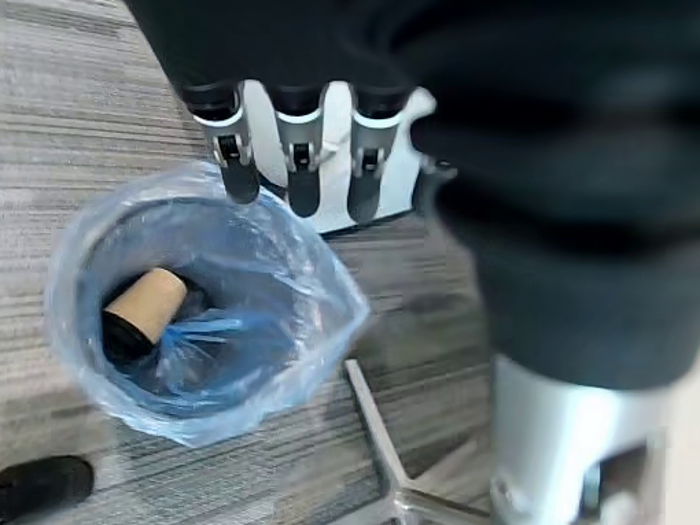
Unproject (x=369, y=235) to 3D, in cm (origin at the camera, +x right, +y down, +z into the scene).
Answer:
(3.4, -4.7, 74.0)

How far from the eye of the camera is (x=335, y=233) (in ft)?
2.31

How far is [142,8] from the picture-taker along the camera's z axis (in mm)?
76

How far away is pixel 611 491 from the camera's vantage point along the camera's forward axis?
6.6 cm

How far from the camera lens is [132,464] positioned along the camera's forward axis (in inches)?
21.25

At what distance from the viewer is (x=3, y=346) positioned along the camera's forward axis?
50.8cm

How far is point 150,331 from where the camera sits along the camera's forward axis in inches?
18.16

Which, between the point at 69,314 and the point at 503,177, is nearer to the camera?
the point at 503,177

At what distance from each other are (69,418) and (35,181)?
0.975 feet

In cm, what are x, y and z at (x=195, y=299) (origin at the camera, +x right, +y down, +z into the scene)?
(-19.7, 4.8, 55.4)

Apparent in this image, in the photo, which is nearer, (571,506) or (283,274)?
(571,506)

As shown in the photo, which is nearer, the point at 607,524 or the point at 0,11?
the point at 607,524

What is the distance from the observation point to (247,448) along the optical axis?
0.60 metres

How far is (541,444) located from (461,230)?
3.7 cm

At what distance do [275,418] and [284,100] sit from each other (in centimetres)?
57.2

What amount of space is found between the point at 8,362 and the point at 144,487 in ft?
0.71

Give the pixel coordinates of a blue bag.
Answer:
(214, 335)

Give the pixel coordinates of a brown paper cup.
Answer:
[144,303]

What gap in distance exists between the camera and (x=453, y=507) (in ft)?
1.75
